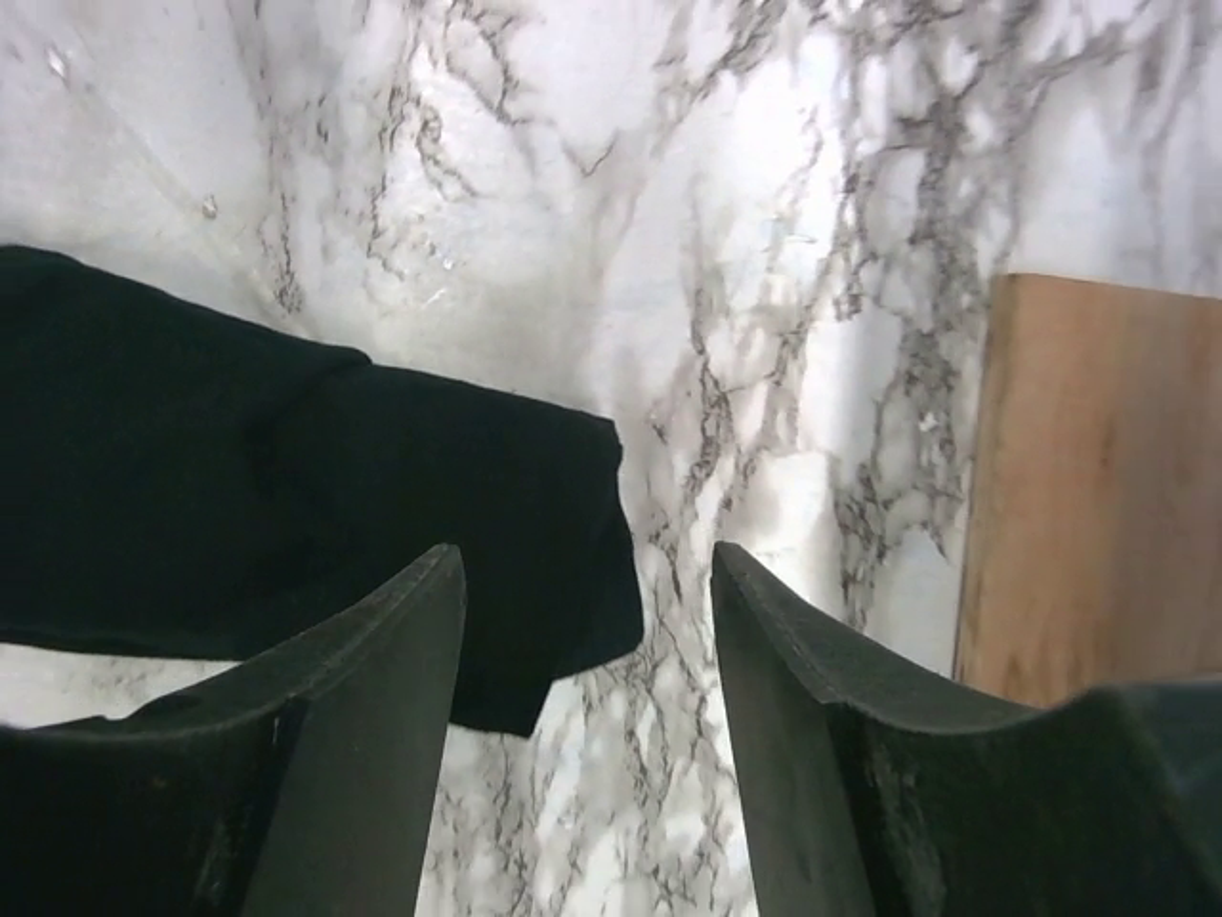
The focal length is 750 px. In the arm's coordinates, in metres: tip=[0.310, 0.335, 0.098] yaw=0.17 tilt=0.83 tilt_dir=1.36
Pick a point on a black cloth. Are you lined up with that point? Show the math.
Black cloth: pixel (218, 478)
Where the gripper would land if lowered straight down: (509, 512)
Error right in the picture: about -0.070 m
Error up in the picture: about 0.013 m
Picture right, in the arm's axes = (cos(yaw), sin(yaw)) = (cos(0.17), sin(0.17)) = (0.986, 0.169)
Picture up, in the arm's axes = (-sin(yaw), cos(yaw)) = (-0.169, 0.986)
Move = error right * picture right + error up * picture up = -0.070 * (0.986, 0.169) + 0.013 * (-0.169, 0.986) = (-0.071, 0.001) m
Target = tip + move = (0.310, 0.335) + (-0.071, 0.001) = (0.239, 0.336) m
Distance to move = sqrt((-0.071)^2 + 0.001^2) = 0.071 m
Lined up (within 0.02 m)? 0.071 >= 0.02, so no
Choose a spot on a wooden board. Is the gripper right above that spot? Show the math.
Wooden board: pixel (1093, 577)
Where the gripper would land if lowered straight down: (509, 512)
Error right in the picture: about 0.252 m
Error up in the picture: about -0.049 m
Picture right, in the arm's axes = (cos(yaw), sin(yaw)) = (cos(0.17), sin(0.17)) = (0.986, 0.169)
Picture up, in the arm's axes = (-sin(yaw), cos(yaw)) = (-0.169, 0.986)
Move = error right * picture right + error up * picture up = 0.252 * (0.986, 0.169) + (-0.049) * (-0.169, 0.986) = (0.257, -0.006) m
Target = tip + move = (0.310, 0.335) + (0.257, -0.006) = (0.567, 0.329) m
Distance to move = sqrt(0.257^2 + (-0.006)^2) = 0.257 m
Lined up (within 0.02 m)? 0.257 >= 0.02, so no
